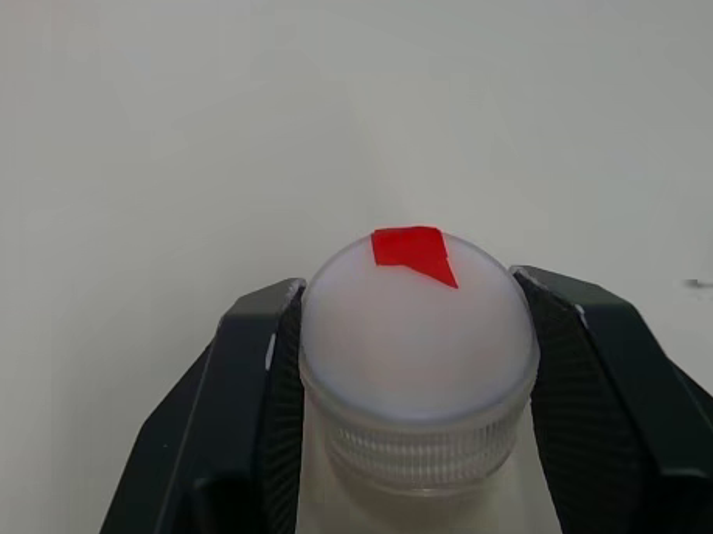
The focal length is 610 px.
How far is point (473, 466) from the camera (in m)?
0.083
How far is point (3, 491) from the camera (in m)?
0.092
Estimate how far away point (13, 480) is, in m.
0.093
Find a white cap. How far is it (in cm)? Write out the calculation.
Location: (420, 364)
Opposite edges: (302, 367), (536, 362)
Size in the image = sqrt((536 - 302)^2 + (367 - 362)^2) = 234 px
Physical size: about 3.2 cm
Distance = focal length * physical size / size in the image = 610 * 3.2 / 234 = 8.3 cm
